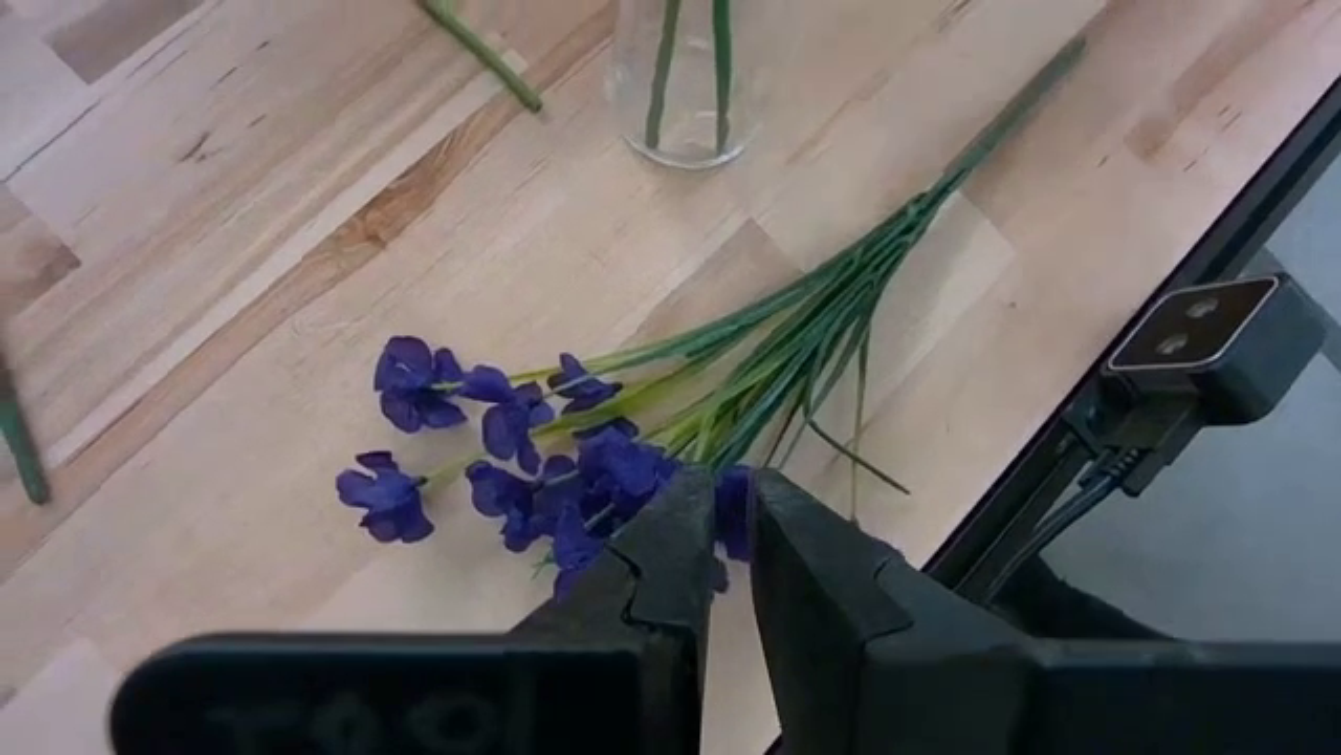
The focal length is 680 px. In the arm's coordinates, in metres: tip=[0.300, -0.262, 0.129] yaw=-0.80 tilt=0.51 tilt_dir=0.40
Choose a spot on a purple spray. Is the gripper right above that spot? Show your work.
Purple spray: at (524, 445)
Spot straight below the gripper: (632, 485)
Error right in the image ≈ -0.036 m
Error up in the image ≈ 0.011 m
Image right, in the arm's axes = (cos(yaw), sin(yaw)) = (cos(-0.80), sin(-0.80)) = (0.697, -0.717)
Image up, in the arm's axes = (-sin(yaw), cos(yaw)) = (0.717, 0.697)
Move = error right * image right + error up * image up = -0.036 * (0.697, -0.717) + 0.011 * (0.717, 0.697) = (-0.017, 0.033) m
New position = tip + move = (0.300, -0.262) + (-0.017, 0.033) = (0.283, -0.229) m
Distance to move = sqrt((-0.017)^2 + 0.033^2) = 0.037 m
Lined up (within 0.02 m)? 0.037 >= 0.02, so no
